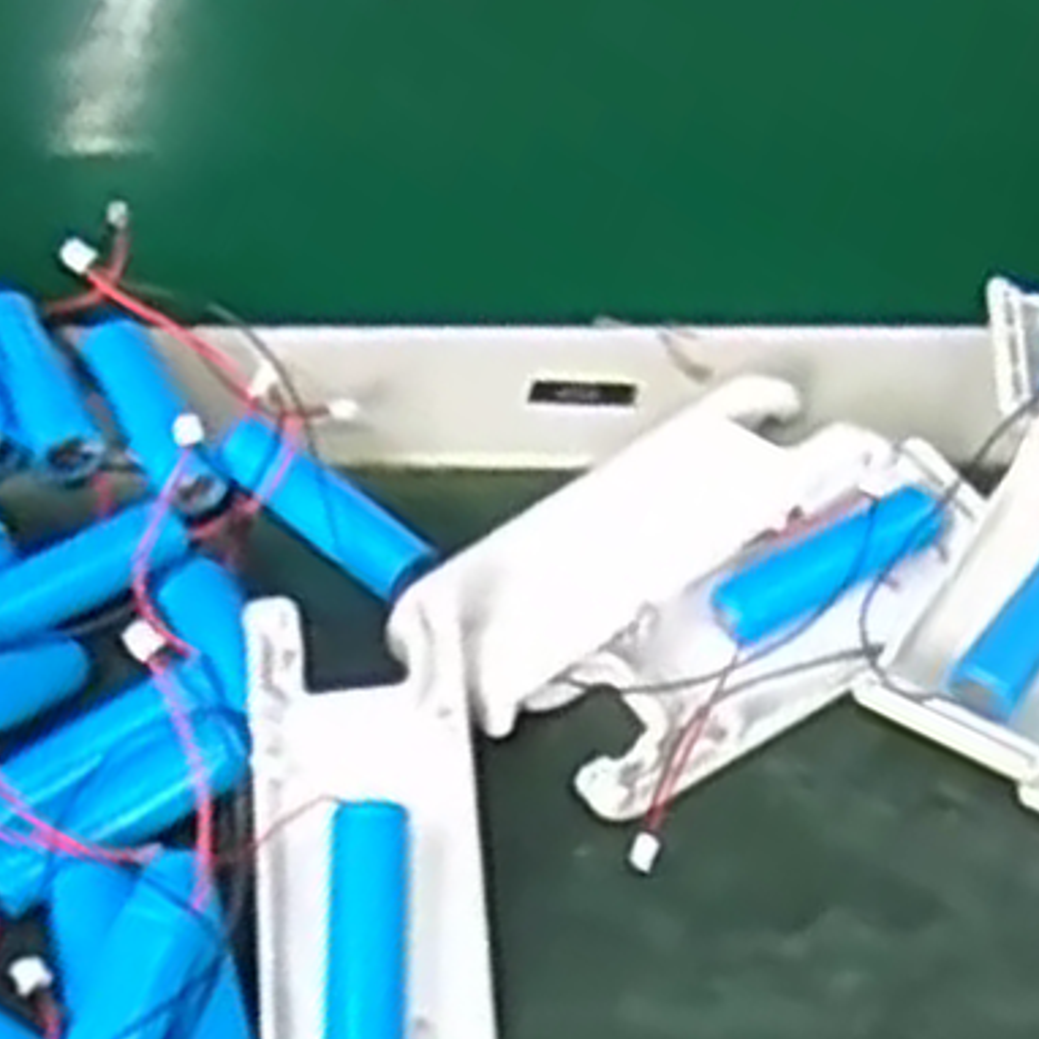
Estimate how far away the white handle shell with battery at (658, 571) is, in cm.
41.6
